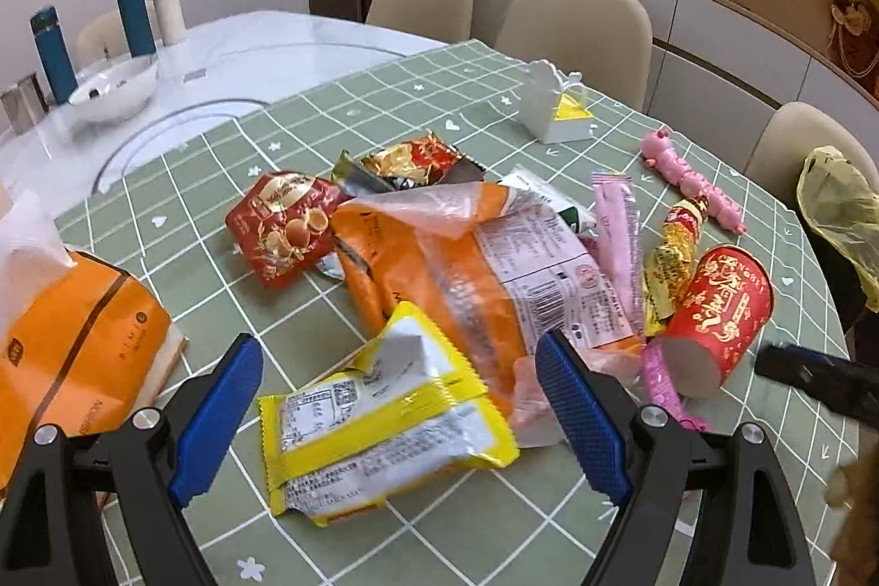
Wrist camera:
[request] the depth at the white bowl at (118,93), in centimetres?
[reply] 41.2 centimetres.
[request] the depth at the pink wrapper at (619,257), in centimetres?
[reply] 20.1 centimetres.
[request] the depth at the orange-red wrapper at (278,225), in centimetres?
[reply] 24.1 centimetres.
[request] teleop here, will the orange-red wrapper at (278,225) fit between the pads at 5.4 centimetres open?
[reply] No.
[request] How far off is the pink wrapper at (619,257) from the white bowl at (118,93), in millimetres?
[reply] 589 millimetres.
